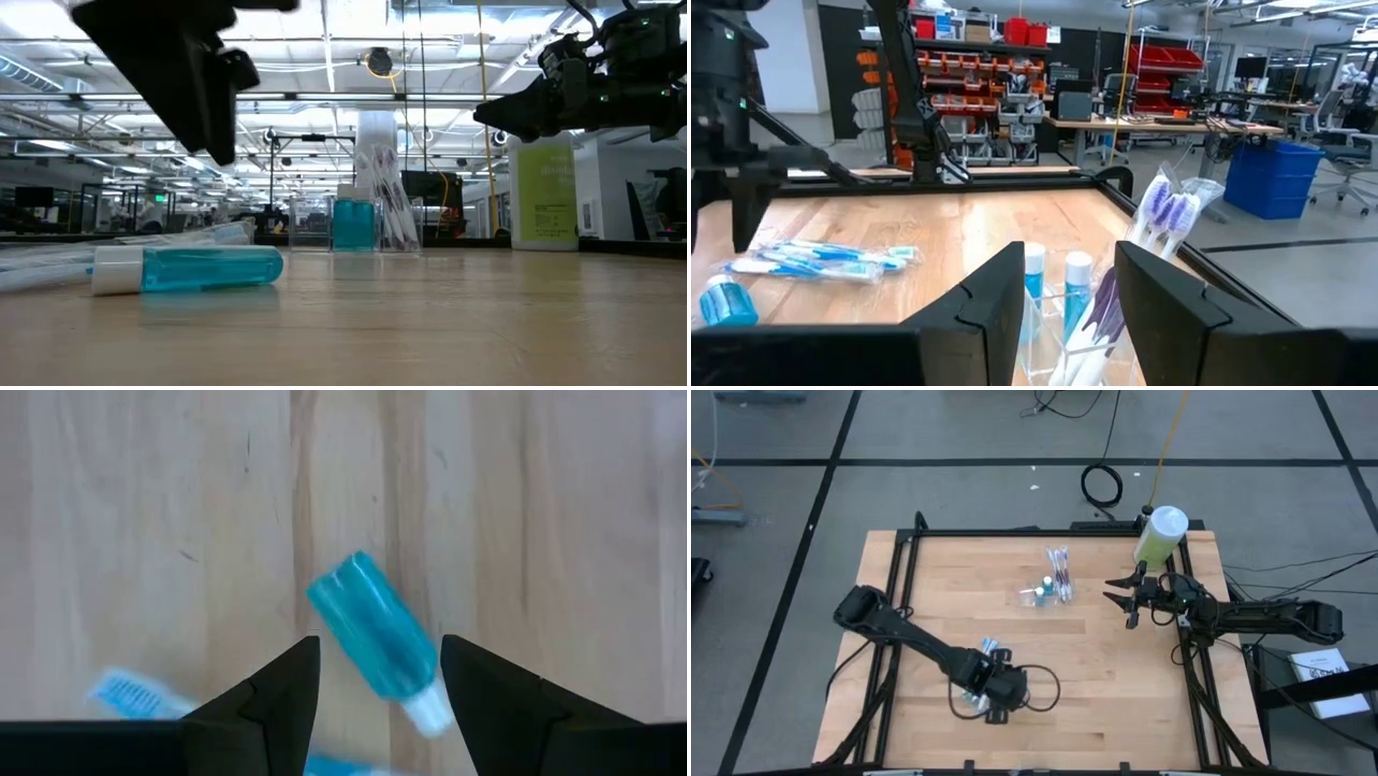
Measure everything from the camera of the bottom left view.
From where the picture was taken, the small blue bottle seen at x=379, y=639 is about 0.153 m away.
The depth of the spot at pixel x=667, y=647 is 0.177 m.
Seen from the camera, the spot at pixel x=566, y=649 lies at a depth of 0.178 m.
